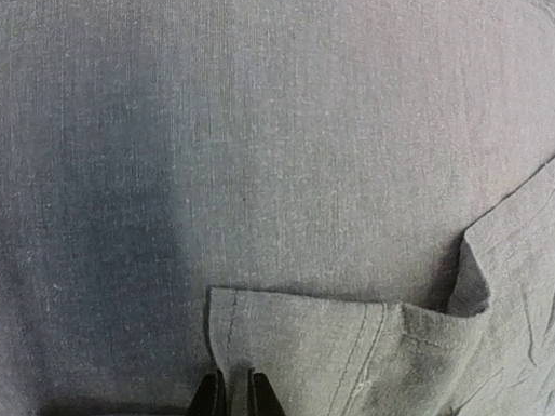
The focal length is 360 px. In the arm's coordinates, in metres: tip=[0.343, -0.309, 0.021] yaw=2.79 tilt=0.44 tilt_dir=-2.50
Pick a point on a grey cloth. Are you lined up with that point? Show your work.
Grey cloth: pixel (178, 155)
Going straight down, the gripper lands at: (227, 371)
Error right in the image ≈ -0.012 m
Error up in the image ≈ 0.065 m
Image right, in the arm's axes = (cos(yaw), sin(yaw)) = (cos(2.79), sin(2.79)) = (-0.939, 0.344)
Image up, in the arm's axes = (-sin(yaw), cos(yaw)) = (-0.344, -0.939)
Move = error right · image right + error up · image up = -0.012 · (-0.939, 0.344) + 0.065 · (-0.344, -0.939) = (-0.011, -0.065) m
Goal = tip + move = (0.343, -0.309) + (-0.011, -0.065) = (0.332, -0.374) m
Distance to move = √((-0.011)² + (-0.065)²) = 0.066 m
Lined up (within 0.02 m)? 0.066 ≥ 0.02, so no
